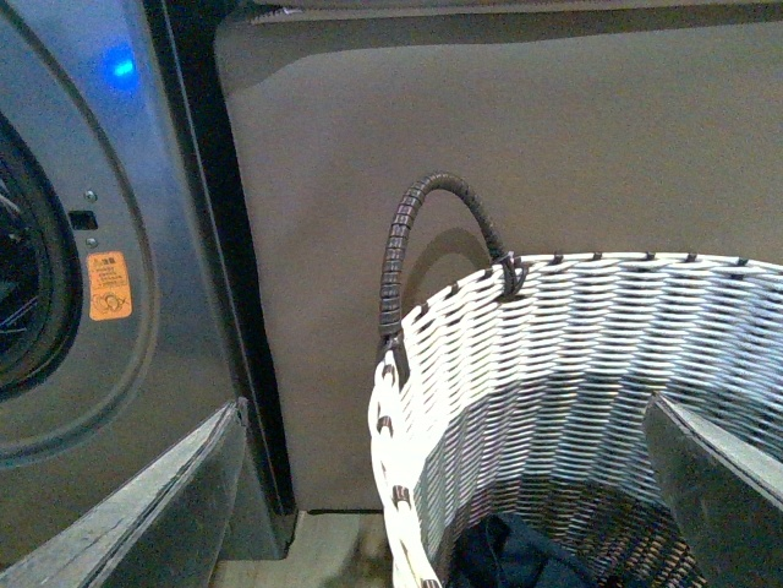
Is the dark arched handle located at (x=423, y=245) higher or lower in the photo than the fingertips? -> higher
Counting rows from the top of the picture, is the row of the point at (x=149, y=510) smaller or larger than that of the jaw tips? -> larger
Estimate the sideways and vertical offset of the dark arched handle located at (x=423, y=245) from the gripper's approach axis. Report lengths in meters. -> right 0.016 and down 0.088
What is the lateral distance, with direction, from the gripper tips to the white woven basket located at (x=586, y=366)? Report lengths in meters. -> right 0.165
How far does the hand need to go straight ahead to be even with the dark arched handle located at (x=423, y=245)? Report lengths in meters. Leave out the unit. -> 0.284
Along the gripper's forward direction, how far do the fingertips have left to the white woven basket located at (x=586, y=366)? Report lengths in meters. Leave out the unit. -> 0.272
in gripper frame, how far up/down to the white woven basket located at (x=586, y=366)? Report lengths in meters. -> down 0.200
